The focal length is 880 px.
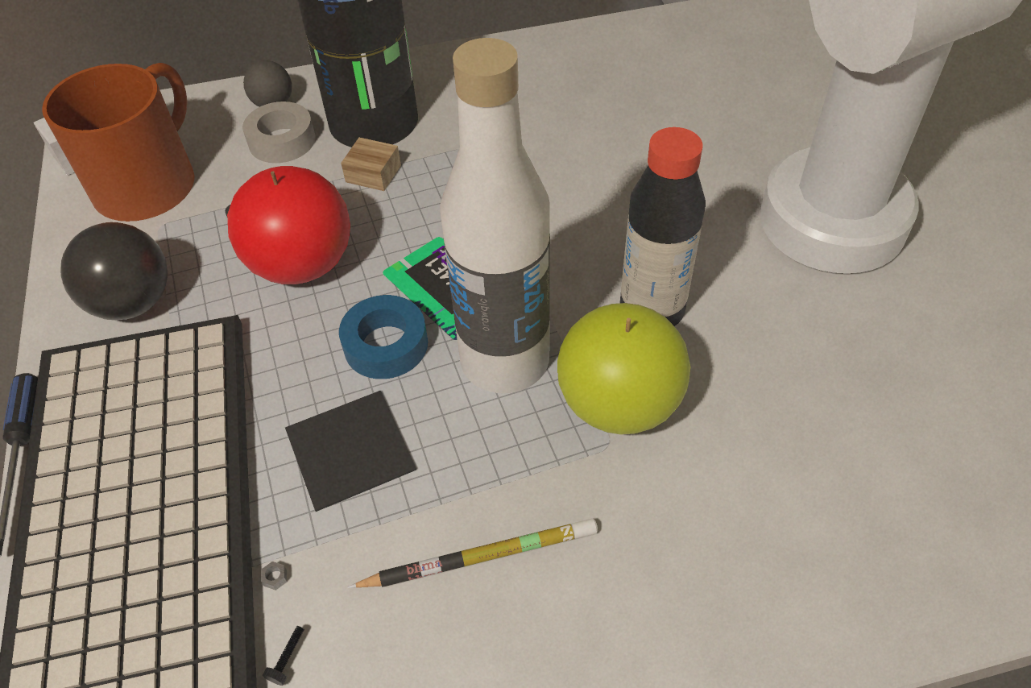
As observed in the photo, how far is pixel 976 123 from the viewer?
0.720 m

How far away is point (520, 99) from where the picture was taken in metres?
0.758

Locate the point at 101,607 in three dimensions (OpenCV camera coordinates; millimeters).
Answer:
(-222, 142, 472)

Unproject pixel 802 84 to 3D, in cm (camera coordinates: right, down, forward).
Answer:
(24.8, -22.4, 75.8)

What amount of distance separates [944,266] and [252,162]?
53.7 centimetres

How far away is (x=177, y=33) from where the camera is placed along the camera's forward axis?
2.128m

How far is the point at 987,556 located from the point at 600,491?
21.9cm

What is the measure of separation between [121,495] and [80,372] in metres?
0.103

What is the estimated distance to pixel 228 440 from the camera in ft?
1.764

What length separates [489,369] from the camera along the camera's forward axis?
0.551 m

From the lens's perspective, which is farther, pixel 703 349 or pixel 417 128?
pixel 417 128

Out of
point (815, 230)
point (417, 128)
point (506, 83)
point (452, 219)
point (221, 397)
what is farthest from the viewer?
point (417, 128)

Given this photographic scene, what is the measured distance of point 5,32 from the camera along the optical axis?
2.152 m

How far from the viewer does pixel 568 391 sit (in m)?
0.518

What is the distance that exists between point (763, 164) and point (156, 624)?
1.762 ft

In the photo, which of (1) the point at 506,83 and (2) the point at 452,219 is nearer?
(1) the point at 506,83

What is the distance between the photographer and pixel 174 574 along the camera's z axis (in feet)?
1.582
